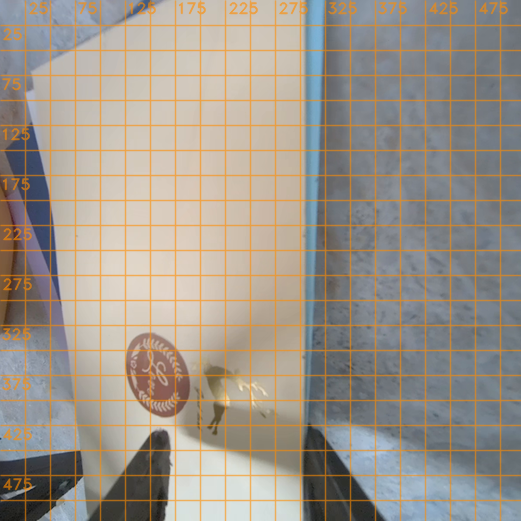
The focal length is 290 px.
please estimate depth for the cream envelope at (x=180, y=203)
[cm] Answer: 9.5 centimeters
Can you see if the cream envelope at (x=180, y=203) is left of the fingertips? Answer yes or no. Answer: yes
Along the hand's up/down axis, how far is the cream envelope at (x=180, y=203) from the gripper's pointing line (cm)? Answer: up: 6.5 centimeters
